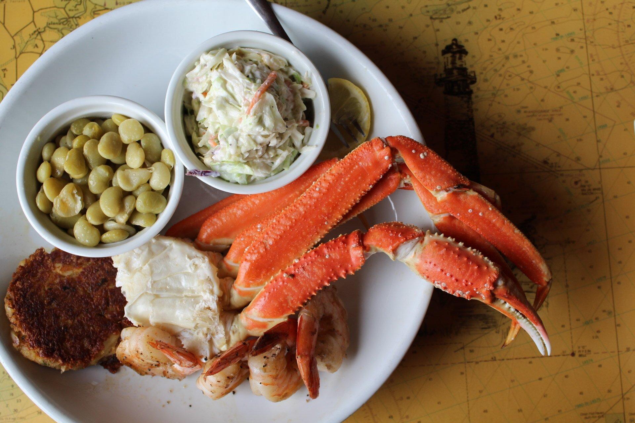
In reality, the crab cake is 7.3 cm wide.
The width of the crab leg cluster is 19.1 cm.
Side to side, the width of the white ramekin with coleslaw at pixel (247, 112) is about 7.3 cm.
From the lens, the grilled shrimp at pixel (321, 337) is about 31.8 cm away.
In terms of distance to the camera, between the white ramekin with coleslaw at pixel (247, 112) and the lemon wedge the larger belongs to the lemon wedge.
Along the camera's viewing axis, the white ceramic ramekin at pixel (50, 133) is 29.8 cm out.
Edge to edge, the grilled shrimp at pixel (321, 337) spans 3.0 cm.
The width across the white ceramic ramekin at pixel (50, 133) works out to 8.9 cm.
